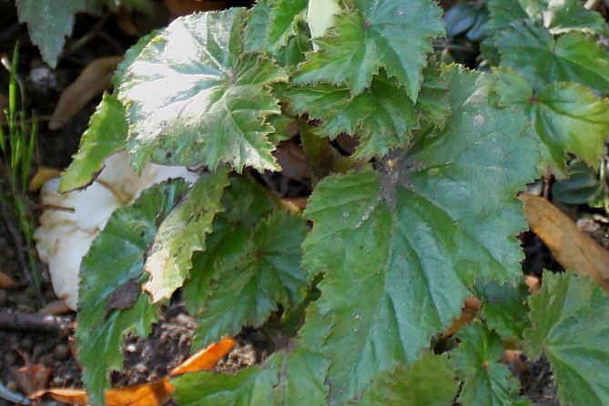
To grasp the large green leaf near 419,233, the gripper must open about 0.091 meters.
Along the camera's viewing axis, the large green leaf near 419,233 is 0.570 meters out.
